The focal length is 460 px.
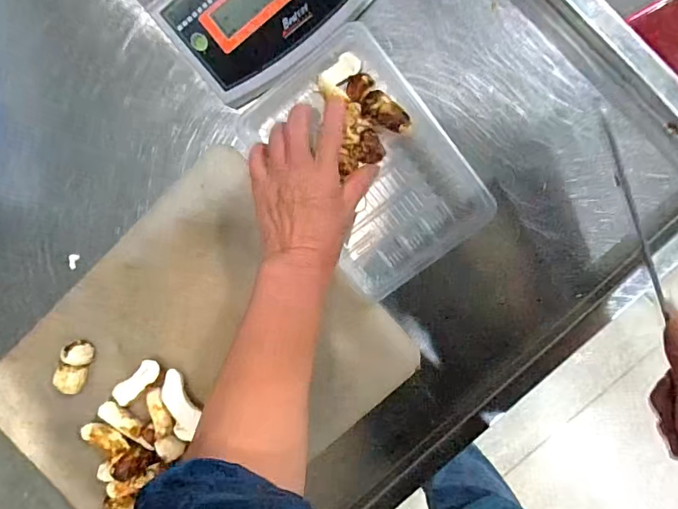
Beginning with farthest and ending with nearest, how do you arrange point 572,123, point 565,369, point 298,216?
point 565,369 → point 572,123 → point 298,216

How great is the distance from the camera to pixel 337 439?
1.440 feet

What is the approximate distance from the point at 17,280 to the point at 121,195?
0.145 m

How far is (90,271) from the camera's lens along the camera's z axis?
1.524ft

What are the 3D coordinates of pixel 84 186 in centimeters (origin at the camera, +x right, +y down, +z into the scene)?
(-26.0, -6.9, 46.7)

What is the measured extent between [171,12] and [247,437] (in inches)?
12.88

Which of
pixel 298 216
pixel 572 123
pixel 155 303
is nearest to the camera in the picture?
pixel 298 216

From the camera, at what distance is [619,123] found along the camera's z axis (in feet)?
1.297

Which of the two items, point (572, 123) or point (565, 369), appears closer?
point (572, 123)

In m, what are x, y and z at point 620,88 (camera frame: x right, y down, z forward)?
(0.241, -0.142, 0.391)

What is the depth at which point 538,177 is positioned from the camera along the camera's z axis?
1.385 feet

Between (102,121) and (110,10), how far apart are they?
10.6 centimetres

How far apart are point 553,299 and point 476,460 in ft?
1.391

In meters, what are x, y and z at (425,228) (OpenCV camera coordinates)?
(0.081, -0.024, 0.426)

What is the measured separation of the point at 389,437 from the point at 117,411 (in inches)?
10.60

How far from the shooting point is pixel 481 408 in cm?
42.3

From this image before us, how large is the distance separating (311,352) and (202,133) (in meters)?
0.247

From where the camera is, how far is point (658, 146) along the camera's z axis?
398mm

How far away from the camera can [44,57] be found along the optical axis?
459mm

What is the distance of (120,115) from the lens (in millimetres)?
457

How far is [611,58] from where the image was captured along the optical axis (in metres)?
0.386

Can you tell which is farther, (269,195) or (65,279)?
(65,279)

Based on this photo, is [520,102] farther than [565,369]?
No
